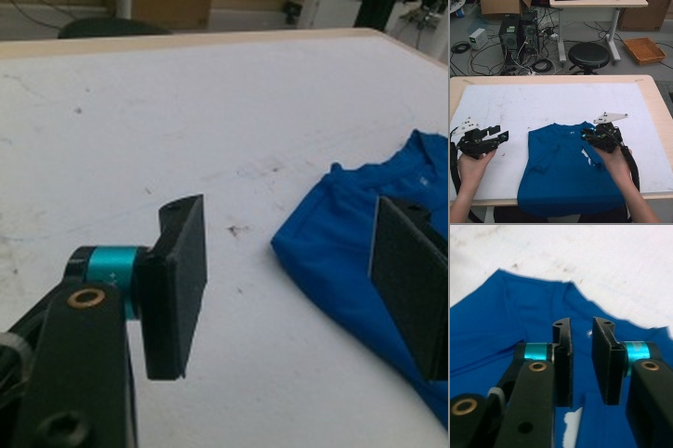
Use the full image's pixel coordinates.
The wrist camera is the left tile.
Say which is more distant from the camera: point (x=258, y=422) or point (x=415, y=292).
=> point (x=258, y=422)
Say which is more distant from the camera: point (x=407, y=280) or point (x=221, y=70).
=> point (x=221, y=70)
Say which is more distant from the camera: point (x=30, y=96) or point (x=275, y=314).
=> point (x=30, y=96)
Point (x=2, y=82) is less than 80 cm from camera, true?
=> yes
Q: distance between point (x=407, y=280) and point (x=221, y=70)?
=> 36.0 cm
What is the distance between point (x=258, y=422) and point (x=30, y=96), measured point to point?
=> 27.6 cm
